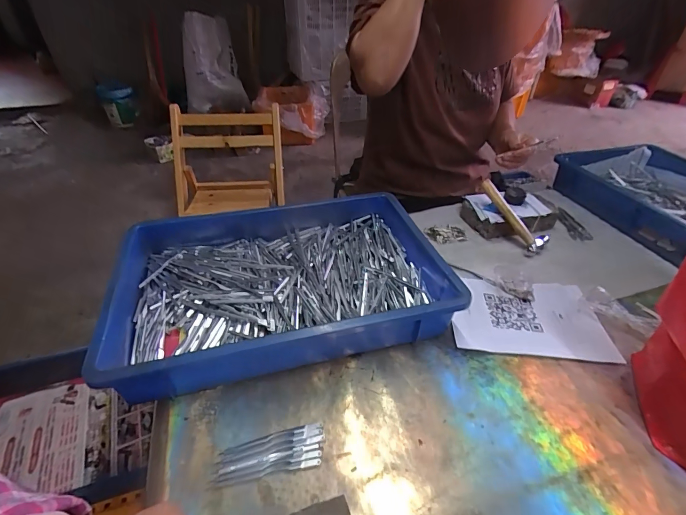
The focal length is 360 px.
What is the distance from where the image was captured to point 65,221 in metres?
1.76

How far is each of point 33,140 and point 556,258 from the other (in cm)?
276.5

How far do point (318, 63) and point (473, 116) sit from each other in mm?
1689

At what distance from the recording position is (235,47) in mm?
2056

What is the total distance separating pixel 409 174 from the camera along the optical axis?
2.770 ft

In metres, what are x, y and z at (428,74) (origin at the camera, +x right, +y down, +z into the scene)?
(0.177, -0.379, 0.744)

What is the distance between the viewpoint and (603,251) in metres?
0.63

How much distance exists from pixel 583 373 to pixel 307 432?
1.140 ft

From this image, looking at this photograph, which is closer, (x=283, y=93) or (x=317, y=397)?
(x=317, y=397)

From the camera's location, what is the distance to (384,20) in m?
0.59

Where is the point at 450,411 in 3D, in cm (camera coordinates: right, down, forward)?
(12.0, 17.3, 40.5)

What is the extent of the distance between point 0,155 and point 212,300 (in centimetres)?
233.0

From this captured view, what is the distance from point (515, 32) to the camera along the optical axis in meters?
0.91

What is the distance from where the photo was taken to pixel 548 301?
1.762 ft

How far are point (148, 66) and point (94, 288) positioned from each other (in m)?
1.49

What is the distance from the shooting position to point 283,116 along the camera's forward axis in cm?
206.5

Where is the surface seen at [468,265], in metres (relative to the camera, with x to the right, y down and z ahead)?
(0.209, 0.013, 0.601)

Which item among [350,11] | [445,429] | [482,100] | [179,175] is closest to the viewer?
[445,429]

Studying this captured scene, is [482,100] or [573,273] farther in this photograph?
[482,100]

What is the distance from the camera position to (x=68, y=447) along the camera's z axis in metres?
0.63

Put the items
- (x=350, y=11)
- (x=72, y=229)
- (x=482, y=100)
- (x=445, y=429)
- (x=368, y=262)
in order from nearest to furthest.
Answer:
(x=445, y=429), (x=368, y=262), (x=482, y=100), (x=72, y=229), (x=350, y=11)

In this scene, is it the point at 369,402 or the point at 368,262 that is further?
the point at 368,262

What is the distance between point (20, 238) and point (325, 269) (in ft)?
5.94
